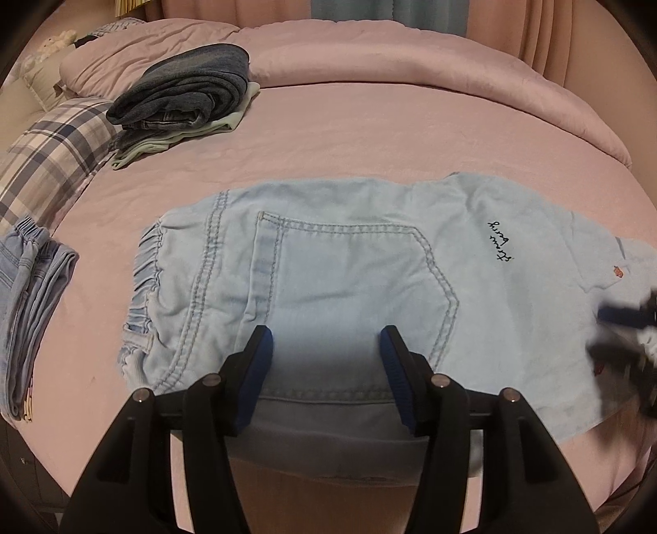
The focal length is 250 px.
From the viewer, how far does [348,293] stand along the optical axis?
111 mm

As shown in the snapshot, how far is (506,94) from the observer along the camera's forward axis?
0.961ft

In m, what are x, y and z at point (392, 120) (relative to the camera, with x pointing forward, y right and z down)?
(0.243, 0.075, -0.168)

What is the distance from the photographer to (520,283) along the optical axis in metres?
0.111

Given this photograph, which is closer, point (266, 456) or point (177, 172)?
point (266, 456)

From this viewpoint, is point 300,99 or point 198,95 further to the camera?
point 300,99

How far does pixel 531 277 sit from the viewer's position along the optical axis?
112mm

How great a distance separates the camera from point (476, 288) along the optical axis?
11.2cm

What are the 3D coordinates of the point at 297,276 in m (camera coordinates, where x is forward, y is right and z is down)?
(0.115, -0.013, 0.003)

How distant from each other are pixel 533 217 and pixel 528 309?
0.082 metres

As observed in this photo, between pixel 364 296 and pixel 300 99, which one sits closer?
pixel 364 296

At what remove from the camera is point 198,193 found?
18.6cm

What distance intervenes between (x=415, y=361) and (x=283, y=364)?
0.052m

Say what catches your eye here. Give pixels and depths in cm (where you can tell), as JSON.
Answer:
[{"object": "pink bed", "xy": [370, 136], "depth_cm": 22.1}, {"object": "light blue pants", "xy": [370, 288], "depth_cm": 11.0}, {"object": "plaid pillow", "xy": [58, 152]}, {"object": "back pocket", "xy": [349, 284], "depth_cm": 11.2}]

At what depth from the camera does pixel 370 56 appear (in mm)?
296

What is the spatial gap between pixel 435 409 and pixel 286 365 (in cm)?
6.0

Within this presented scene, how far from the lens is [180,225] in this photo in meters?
0.110

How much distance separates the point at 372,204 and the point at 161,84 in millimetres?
282
